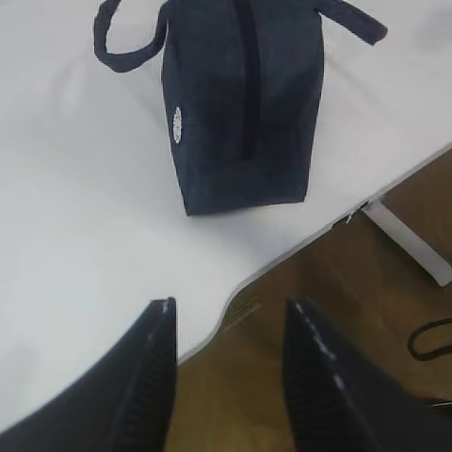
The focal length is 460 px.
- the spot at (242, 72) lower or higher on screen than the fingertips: higher
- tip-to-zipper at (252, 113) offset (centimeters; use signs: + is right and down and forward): 2.0, -1.4, 28.2
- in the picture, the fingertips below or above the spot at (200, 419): above
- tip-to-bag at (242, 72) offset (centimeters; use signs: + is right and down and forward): 1.1, -4.7, 26.8
